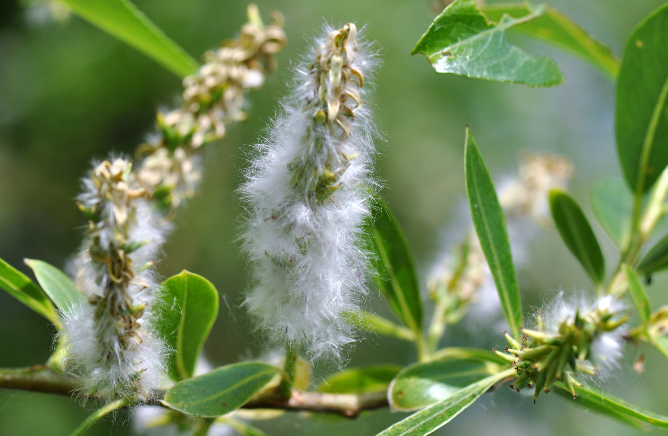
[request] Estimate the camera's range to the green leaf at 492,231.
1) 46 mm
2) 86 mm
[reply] 2)
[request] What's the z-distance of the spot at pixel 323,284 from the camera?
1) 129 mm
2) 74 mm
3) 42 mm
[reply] 2)
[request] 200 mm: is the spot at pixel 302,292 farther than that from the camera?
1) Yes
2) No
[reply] 2)
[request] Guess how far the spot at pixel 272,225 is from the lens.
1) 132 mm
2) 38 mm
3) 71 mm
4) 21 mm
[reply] 3)
